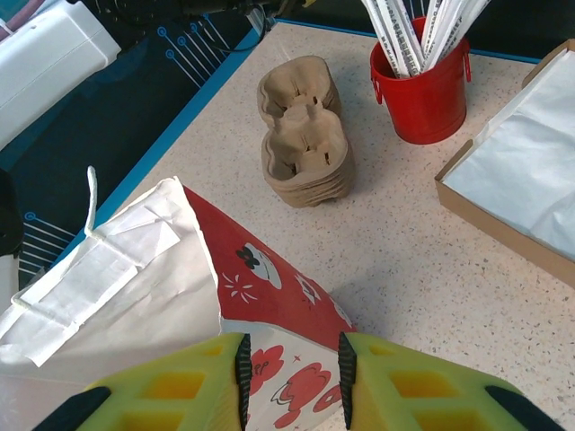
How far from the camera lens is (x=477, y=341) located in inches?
13.06

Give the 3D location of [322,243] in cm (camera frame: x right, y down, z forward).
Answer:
(4.3, 3.2, 45.8)

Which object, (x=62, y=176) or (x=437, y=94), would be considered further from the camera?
(x=62, y=176)

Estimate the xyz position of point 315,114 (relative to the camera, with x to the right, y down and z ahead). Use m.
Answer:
(0.035, -0.134, 0.451)

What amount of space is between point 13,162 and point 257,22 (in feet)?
1.875

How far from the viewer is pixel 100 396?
0.198 feet

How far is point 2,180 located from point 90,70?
154mm

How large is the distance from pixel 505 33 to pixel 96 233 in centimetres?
52.8

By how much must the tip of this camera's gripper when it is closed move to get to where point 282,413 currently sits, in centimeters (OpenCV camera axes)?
(-0.6, 10.7, 16.1)

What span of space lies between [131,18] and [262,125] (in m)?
0.321

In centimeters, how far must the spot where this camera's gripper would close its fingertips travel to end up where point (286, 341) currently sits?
11.4

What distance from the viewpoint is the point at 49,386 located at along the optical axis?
0.279m

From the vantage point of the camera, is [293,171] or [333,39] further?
[333,39]

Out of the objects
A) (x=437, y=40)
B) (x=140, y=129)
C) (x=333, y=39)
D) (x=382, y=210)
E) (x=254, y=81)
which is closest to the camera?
(x=437, y=40)

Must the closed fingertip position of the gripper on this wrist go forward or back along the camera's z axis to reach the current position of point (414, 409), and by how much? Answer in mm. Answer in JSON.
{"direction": "back", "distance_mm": 37}

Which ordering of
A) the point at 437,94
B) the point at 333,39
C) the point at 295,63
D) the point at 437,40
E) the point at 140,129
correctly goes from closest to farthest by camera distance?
the point at 437,40
the point at 437,94
the point at 295,63
the point at 333,39
the point at 140,129

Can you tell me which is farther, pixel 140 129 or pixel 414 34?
pixel 140 129

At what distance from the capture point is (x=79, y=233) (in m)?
0.762

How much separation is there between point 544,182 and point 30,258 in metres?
0.881

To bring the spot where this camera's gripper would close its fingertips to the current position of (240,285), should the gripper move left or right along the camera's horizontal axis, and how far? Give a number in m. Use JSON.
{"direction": "left", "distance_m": 0.028}

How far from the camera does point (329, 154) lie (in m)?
0.444

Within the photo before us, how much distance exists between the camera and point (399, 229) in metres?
0.418

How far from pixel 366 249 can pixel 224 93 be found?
0.477m

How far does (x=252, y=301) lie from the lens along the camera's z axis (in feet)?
0.631

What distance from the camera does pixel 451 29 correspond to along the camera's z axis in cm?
32.4

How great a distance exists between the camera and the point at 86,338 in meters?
0.284

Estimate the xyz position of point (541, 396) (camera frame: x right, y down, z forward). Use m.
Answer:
(0.213, 0.150, 0.294)
